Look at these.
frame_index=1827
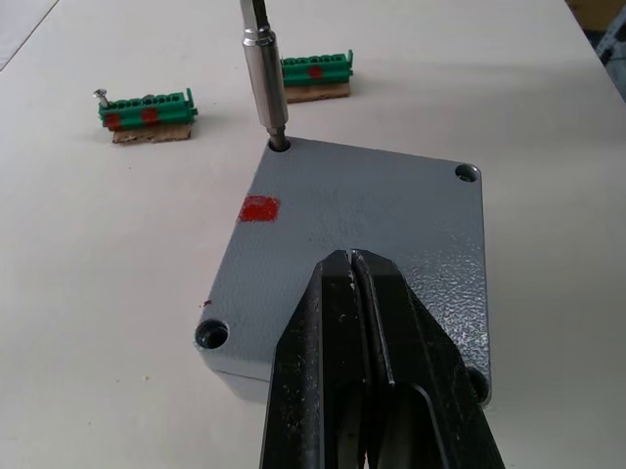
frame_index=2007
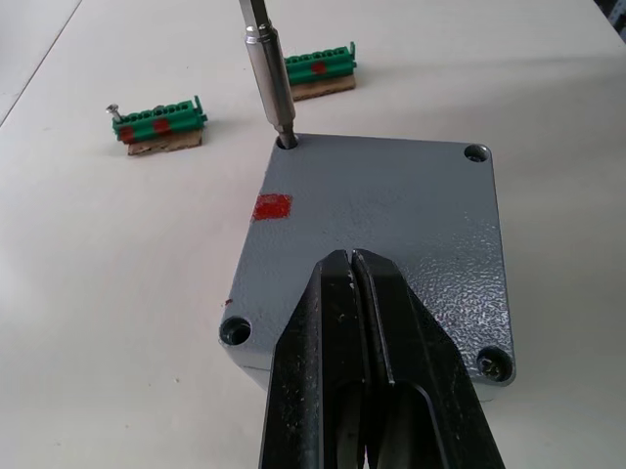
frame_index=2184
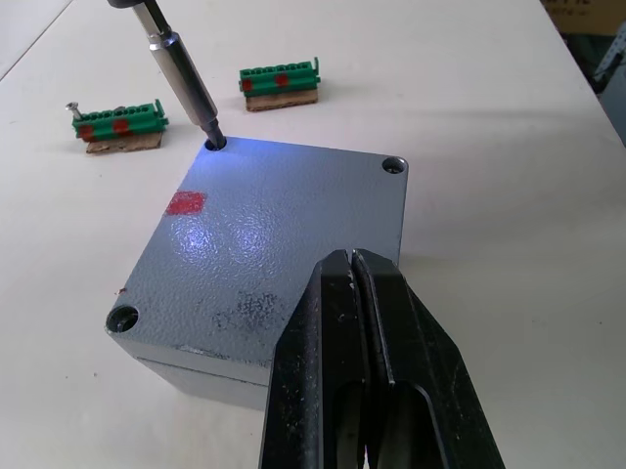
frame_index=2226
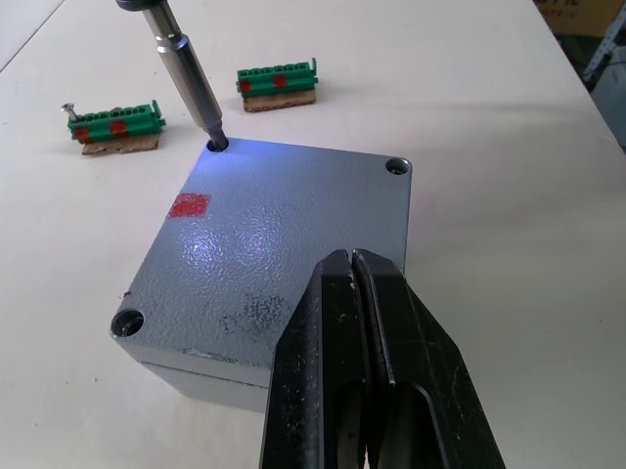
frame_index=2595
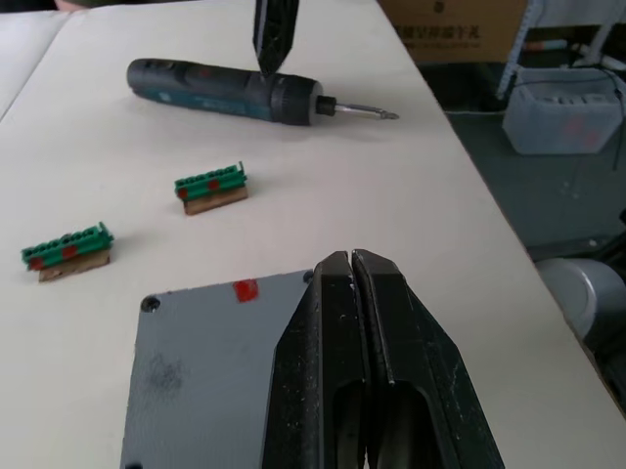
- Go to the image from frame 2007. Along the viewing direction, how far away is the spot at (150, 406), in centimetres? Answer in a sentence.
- It's about 14.6 centimetres away.
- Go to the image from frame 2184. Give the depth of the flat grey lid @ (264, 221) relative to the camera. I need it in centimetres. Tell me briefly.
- Estimated at 12.0 centimetres.
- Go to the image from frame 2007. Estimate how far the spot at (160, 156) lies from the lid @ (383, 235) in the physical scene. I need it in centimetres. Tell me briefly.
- Close to 15.7 centimetres.
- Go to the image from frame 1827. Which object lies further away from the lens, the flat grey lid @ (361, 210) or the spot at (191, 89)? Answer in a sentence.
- The spot at (191, 89) is further.
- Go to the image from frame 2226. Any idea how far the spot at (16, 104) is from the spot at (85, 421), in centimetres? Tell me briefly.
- 21.8 centimetres or so.
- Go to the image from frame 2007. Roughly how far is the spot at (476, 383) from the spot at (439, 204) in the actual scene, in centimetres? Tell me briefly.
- Looks like 5.3 centimetres.
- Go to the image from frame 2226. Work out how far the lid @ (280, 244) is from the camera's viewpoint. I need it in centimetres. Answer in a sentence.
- I'd estimate 11.4 centimetres.
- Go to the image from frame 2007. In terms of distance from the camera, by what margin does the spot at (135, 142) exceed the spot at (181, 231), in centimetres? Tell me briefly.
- Looks like 2.9 centimetres.
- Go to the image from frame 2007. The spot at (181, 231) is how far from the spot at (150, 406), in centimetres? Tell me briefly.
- approx 7.9 centimetres
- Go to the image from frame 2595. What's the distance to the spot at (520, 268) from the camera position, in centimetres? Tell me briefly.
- Looks like 22.9 centimetres.
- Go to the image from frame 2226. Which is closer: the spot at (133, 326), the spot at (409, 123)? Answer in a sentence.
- The spot at (133, 326) is in front.
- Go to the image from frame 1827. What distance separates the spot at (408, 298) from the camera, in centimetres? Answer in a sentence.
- I'd estimate 7.5 centimetres.
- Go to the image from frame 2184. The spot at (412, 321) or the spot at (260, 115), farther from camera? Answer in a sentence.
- The spot at (260, 115) lies farther out.
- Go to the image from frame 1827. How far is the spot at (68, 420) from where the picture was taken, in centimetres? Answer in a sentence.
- The spot at (68, 420) sits about 13.7 centimetres away.
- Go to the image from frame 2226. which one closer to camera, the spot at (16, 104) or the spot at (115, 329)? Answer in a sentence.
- The spot at (115, 329) is closest.
